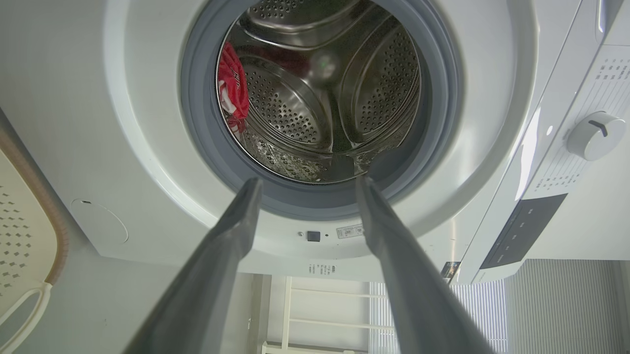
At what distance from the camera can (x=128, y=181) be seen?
36.2 cm

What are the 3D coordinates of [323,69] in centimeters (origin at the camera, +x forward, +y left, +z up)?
(62.6, -2.5, 26.4)

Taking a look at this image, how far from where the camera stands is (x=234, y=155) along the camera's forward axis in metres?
0.389

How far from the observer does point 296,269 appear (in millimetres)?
439

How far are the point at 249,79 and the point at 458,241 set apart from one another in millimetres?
615

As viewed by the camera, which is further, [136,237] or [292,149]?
[292,149]

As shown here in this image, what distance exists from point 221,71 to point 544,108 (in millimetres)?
434

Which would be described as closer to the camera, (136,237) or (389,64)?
(136,237)

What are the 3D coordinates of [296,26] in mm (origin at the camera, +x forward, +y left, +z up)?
(582, 41, 349)

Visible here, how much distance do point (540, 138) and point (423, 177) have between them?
0.140 m

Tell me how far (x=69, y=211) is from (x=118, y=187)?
17.1 centimetres

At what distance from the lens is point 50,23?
0.249 metres

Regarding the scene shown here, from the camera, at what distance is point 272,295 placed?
85.92 inches

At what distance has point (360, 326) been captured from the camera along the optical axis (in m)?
2.205

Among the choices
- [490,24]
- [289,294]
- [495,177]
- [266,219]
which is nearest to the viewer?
[490,24]

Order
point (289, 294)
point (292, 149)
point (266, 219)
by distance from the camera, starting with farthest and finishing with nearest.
1. point (289, 294)
2. point (292, 149)
3. point (266, 219)

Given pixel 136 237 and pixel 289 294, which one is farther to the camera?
pixel 289 294

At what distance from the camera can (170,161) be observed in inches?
14.04

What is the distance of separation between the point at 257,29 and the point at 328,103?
0.258m

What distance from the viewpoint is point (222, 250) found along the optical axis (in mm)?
77

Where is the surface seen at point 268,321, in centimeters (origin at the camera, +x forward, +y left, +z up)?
(218.5, 40.4, -136.9)

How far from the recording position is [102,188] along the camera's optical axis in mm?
377

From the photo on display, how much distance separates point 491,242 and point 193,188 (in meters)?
0.477
